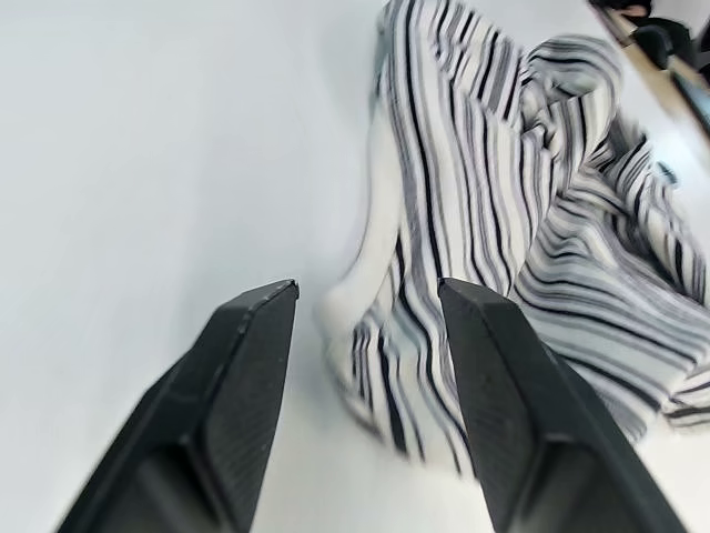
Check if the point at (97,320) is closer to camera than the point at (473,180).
Yes
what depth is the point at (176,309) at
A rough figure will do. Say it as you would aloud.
Eleven centimetres
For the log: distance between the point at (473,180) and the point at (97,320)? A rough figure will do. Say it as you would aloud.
Eighteen centimetres
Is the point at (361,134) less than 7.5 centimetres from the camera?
No
